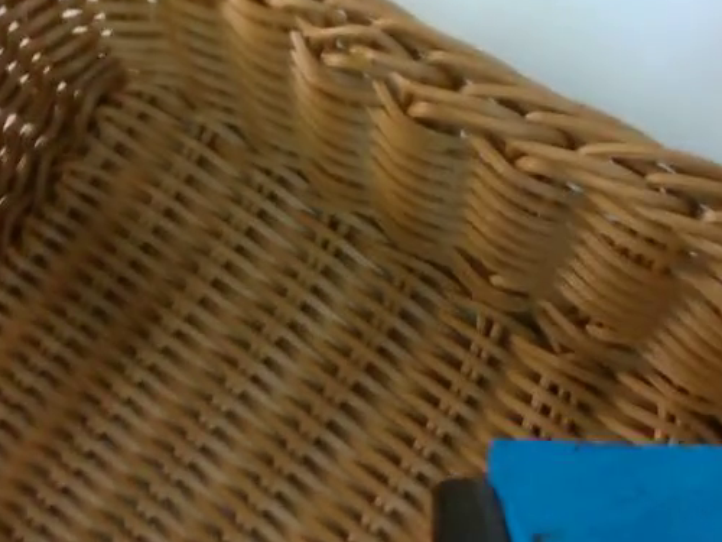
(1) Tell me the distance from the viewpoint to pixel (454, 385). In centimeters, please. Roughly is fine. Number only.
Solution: 22
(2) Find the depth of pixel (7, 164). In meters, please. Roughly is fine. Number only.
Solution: 0.24
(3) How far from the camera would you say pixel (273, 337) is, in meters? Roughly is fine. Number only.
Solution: 0.23
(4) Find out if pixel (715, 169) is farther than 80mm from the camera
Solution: Yes.
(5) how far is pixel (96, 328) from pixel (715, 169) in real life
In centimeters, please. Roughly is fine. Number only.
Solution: 16
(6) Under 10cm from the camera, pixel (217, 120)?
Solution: No.
